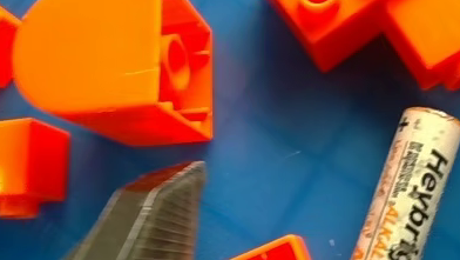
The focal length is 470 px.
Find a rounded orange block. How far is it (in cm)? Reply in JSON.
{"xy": [112, 57], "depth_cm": 9.3}
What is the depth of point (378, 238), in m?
0.10
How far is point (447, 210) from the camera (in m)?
0.11
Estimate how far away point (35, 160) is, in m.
0.11
